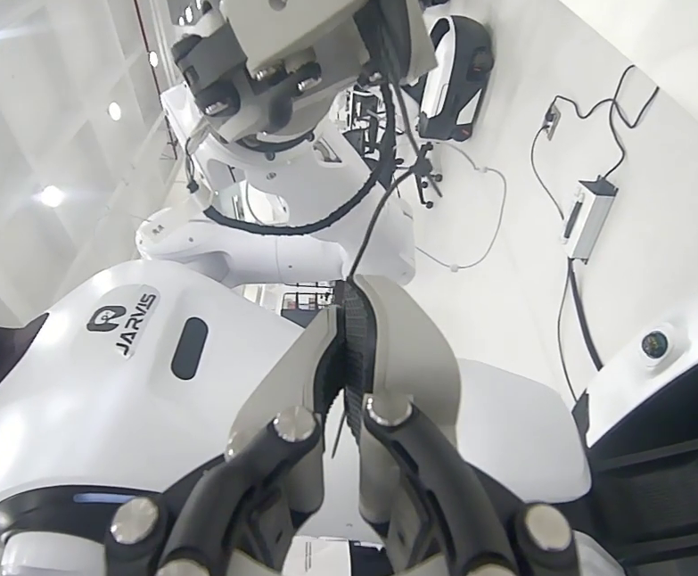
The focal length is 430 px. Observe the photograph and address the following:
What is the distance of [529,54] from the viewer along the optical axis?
2.069m

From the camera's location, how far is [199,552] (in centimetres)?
5.9

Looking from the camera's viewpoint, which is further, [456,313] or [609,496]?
[456,313]

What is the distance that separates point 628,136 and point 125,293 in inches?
60.57

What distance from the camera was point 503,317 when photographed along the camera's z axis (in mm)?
2087

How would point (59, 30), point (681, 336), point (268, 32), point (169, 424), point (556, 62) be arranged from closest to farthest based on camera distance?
1. point (268, 32)
2. point (169, 424)
3. point (681, 336)
4. point (556, 62)
5. point (59, 30)

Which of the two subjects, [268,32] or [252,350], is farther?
[252,350]

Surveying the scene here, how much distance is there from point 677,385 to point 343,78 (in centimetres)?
79.9

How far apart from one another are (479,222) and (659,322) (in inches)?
71.14

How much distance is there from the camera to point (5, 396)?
0.345 metres

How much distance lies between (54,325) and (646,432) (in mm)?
946

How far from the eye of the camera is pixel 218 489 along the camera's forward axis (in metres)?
0.068

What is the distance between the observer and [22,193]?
11.357 feet

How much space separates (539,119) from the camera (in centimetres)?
193.1

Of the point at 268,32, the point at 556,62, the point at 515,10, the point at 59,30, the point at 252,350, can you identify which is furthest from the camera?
the point at 59,30

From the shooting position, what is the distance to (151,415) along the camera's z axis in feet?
1.087

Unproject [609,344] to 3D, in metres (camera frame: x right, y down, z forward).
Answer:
(0.828, 0.175, 1.366)

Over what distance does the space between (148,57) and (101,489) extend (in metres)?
6.241

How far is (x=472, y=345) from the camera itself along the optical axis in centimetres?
239.7

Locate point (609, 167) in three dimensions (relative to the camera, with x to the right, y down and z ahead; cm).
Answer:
(87.0, -40.4, 144.9)

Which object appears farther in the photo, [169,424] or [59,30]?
[59,30]

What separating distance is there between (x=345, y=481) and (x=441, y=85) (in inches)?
101.99

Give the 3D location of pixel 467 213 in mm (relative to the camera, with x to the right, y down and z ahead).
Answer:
(753, -470, 2704)
